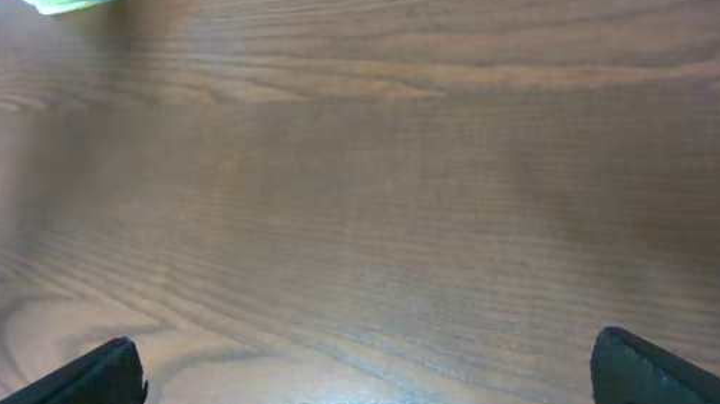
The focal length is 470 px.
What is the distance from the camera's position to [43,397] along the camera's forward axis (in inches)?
2.70

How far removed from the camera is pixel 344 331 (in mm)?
271

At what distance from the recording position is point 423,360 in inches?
9.73

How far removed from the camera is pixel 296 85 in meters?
0.36

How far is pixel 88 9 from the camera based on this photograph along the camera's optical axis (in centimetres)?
54.4

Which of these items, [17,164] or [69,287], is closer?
[69,287]

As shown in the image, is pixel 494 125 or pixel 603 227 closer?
pixel 603 227

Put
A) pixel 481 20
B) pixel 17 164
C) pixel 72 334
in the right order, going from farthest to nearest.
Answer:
1. pixel 17 164
2. pixel 72 334
3. pixel 481 20

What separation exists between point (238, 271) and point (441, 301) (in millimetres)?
142

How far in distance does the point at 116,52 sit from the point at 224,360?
0.36 metres

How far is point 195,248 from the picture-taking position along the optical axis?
0.34 metres

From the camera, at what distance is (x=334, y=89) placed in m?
0.34

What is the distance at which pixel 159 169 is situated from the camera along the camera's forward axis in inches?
15.24

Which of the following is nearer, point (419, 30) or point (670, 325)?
point (670, 325)

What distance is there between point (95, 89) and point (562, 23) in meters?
0.44

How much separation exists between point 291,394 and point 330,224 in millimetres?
105

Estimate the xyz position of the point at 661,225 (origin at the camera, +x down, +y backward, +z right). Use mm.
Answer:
(11, -223, 145)

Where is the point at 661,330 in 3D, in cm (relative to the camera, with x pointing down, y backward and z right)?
(5.8, -20.9, 13.6)

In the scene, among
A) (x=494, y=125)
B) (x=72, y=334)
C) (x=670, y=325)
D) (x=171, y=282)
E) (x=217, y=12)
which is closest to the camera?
(x=670, y=325)

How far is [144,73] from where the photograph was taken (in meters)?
0.45

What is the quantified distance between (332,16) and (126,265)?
0.26 meters

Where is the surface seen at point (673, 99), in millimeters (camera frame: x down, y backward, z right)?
(-53, -240, 162)

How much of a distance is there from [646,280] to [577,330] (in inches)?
1.55
